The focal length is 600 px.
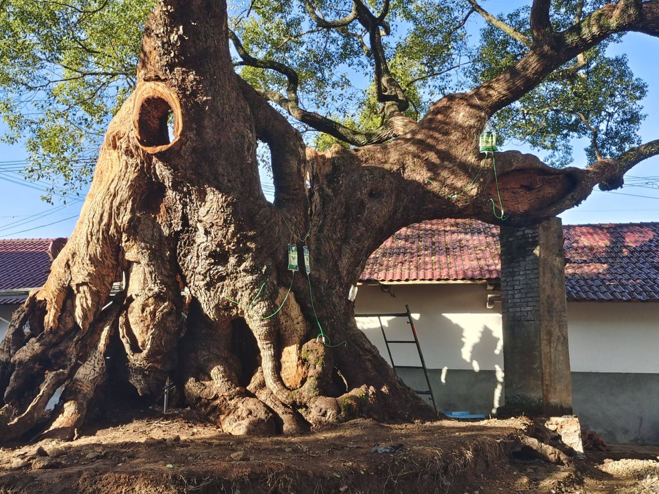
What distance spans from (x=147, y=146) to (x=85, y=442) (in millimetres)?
3147

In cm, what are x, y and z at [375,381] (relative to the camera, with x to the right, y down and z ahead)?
(57, 169, 755)

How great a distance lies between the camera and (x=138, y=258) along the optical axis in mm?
6984

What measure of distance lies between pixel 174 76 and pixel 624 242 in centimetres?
1210

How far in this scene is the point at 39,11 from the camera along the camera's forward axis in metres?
10.0

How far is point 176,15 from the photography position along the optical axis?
5.50m

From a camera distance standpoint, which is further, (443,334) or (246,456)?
(443,334)

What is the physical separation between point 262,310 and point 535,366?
468cm

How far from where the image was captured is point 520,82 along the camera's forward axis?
8.88m

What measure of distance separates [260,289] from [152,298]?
1.30 meters

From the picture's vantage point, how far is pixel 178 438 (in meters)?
6.08

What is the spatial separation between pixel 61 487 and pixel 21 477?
1.50 feet

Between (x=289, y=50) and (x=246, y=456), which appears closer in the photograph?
(x=246, y=456)

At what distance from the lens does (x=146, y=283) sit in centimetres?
702

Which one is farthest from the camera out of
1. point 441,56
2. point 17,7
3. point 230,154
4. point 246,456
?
point 441,56

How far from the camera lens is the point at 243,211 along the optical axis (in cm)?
665

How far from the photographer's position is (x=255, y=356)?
7.74 meters

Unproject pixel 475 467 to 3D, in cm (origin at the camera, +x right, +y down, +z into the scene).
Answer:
(152, 232, 638)

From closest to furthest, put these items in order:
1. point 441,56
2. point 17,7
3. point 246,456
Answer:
point 246,456
point 17,7
point 441,56

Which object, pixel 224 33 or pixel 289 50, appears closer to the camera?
pixel 224 33

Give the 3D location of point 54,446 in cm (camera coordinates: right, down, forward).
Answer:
(-280, 203, 593)

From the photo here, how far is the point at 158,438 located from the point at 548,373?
19.5 ft

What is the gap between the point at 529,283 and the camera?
31.4 ft
